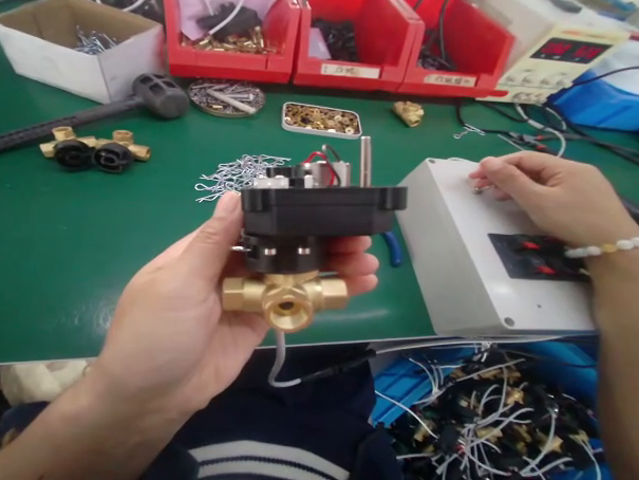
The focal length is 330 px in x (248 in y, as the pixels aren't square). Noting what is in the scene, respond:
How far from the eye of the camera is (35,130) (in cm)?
27.0

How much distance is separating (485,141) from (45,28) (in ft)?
1.986

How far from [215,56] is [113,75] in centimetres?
12.9

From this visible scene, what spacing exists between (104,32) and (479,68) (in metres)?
0.534

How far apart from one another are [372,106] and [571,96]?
1.098ft

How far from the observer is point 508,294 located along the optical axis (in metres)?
0.272

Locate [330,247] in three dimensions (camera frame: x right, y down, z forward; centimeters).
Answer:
(0.4, 0.4, 14.0)

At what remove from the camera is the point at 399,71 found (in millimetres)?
458

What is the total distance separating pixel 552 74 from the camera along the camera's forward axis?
53.4 cm

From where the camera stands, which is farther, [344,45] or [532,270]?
[344,45]

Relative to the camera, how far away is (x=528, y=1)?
482 mm

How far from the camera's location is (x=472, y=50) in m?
0.522

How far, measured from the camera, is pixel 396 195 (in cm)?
11.1

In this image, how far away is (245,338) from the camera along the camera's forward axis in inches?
6.03

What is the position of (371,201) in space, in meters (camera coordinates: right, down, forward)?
(0.016, -0.016, 0.109)

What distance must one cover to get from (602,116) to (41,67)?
2.599 feet

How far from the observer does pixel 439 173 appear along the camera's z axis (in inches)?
12.83

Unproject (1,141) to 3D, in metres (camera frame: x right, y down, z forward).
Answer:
(-0.296, -0.120, 0.254)

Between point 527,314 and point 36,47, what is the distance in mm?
537
